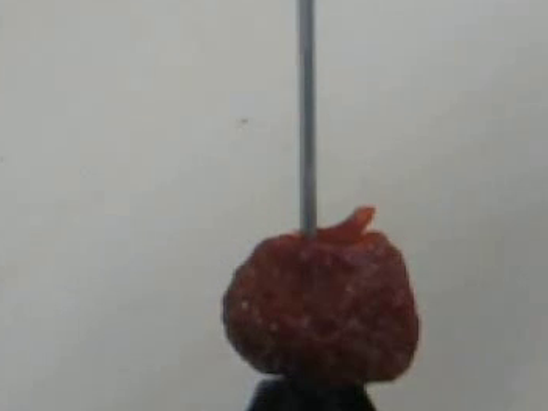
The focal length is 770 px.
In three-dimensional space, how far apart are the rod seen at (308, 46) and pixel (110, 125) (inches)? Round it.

I'd say 3 inches.

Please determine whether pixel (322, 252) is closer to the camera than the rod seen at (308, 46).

yep

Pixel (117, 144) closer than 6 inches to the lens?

nope

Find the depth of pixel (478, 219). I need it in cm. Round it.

23 centimetres from the camera.

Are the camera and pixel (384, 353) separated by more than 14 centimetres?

nope

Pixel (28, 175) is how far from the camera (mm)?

The depth is 289 millimetres.

